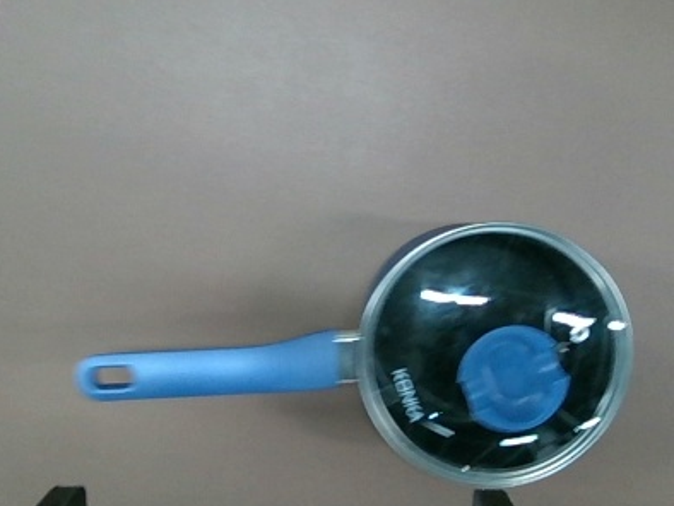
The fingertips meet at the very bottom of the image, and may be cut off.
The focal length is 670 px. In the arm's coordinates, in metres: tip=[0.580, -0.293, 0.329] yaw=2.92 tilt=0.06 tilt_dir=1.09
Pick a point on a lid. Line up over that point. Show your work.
Lid: pixel (430, 330)
Going straight down, the gripper lands at: (317, 268)
Error right in the picture ≈ 0.072 m
Error up in the picture ≈ -0.025 m
Picture right, in the arm's axes = (cos(yaw), sin(yaw)) = (cos(2.92), sin(2.92)) = (-0.976, 0.220)
Picture up, in the arm's axes = (-sin(yaw), cos(yaw)) = (-0.220, -0.976)
Move = error right × picture right + error up × picture up = 0.072 × (-0.976, 0.220) + (-0.025) × (-0.220, -0.976) = (-0.065, 0.040) m
New position = tip + move = (0.580, -0.293) + (-0.065, 0.040) = (0.515, -0.253) m
Length of the move = √((-0.065)² + 0.040²) = 0.076 m
Already lined up (within 0.02 m)? 0.076 ≥ 0.02, so no
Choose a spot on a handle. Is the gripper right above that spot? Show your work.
Handle: pixel (207, 375)
Going straight down, the gripper lands at: (317, 268)
Error right in the picture ≈ -0.067 m
Error up in the picture ≈ -0.050 m
Picture right, in the arm's axes = (cos(yaw), sin(yaw)) = (cos(2.92), sin(2.92)) = (-0.976, 0.220)
Picture up, in the arm's axes = (-sin(yaw), cos(yaw)) = (-0.220, -0.976)
Move = error right × picture right + error up × picture up = -0.067 × (-0.976, 0.220) + (-0.050) × (-0.220, -0.976) = (0.076, 0.034) m
New position = tip + move = (0.580, -0.293) + (0.076, 0.034) = (0.656, -0.259) m
Length of the move = √(0.076² + 0.034²) = 0.083 m
Lined up (within 0.02 m)? 0.083 ≥ 0.02, so no
